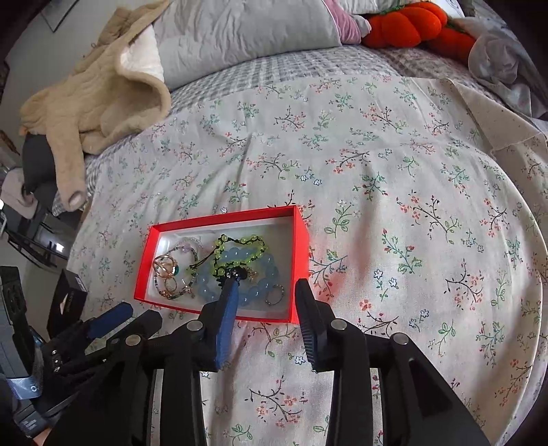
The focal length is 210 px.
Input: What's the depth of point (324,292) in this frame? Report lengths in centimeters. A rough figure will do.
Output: 19
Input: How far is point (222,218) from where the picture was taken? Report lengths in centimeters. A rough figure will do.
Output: 20
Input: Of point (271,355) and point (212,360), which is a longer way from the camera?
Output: point (271,355)
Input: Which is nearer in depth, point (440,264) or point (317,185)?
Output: point (440,264)
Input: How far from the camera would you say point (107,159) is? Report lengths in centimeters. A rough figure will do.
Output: 51
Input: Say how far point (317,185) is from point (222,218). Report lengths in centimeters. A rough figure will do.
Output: 12
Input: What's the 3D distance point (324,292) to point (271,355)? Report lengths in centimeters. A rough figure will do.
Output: 8
